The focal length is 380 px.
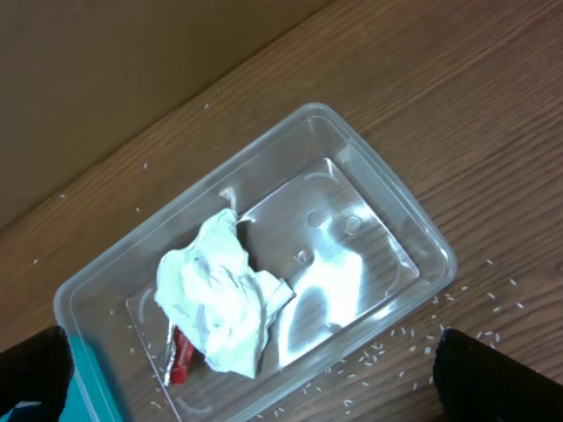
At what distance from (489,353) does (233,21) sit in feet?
1.400

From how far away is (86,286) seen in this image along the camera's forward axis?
354 mm

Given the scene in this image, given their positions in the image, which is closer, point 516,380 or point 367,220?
point 516,380

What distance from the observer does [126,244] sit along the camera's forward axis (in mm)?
346

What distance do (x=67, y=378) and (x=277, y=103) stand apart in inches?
16.03

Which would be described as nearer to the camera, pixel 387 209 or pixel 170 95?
pixel 387 209

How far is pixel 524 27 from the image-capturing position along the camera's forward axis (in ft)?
1.356

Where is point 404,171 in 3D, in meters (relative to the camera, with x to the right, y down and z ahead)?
(0.126, -0.041, 0.404)

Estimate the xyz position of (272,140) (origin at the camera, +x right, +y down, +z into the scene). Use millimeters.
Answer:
(-9, -65, 348)

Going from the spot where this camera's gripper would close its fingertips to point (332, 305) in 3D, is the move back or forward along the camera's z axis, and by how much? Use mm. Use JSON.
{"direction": "forward", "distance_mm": 292}

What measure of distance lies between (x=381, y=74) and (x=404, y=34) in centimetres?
5.5

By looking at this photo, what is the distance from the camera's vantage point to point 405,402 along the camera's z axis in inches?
13.91

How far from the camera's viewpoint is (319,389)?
0.370 meters

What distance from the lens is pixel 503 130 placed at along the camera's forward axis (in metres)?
0.392

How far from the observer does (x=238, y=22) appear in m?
0.425

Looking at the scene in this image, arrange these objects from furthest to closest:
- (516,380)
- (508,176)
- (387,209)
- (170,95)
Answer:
(170,95)
(508,176)
(387,209)
(516,380)

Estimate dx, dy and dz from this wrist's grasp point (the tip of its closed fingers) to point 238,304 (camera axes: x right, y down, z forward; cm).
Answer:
(-3.5, 5.7, 27.7)

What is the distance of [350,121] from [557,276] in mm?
243

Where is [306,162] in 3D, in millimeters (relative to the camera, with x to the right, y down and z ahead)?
(27, -53, 417)

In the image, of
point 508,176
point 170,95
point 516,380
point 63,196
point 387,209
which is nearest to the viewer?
point 516,380

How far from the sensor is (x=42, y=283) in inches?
18.51

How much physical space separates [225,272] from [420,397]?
21.2cm

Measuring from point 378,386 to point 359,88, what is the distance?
0.312 metres

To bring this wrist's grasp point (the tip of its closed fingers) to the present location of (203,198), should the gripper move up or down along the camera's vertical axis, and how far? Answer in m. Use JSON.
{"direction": "up", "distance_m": 0.046}

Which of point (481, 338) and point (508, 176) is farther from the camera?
point (508, 176)

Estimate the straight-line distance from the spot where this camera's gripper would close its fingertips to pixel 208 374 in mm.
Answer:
339

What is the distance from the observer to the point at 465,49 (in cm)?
42.2
